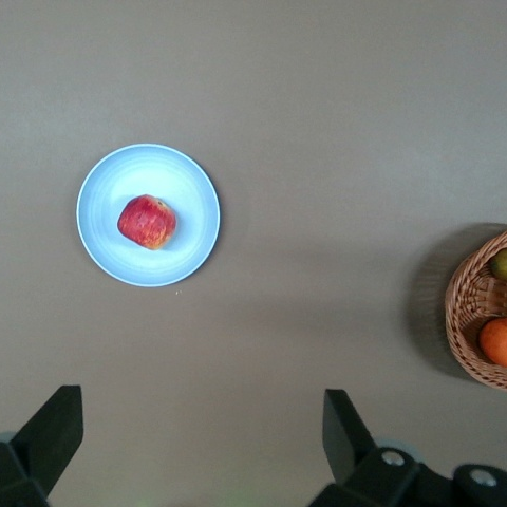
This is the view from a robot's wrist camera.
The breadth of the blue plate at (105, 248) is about 7.9 in.
